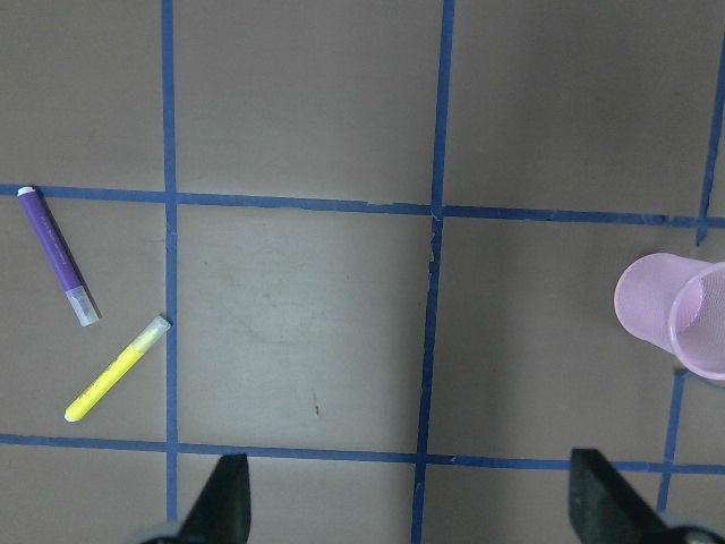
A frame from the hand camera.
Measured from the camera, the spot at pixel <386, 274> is 485 mm away.
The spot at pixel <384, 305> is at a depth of 489 mm.
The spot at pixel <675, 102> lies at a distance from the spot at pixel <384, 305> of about 314 mm.
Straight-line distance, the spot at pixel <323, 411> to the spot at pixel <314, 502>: 94 mm.
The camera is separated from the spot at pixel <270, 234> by 479 mm.
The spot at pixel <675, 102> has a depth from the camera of 462 mm.
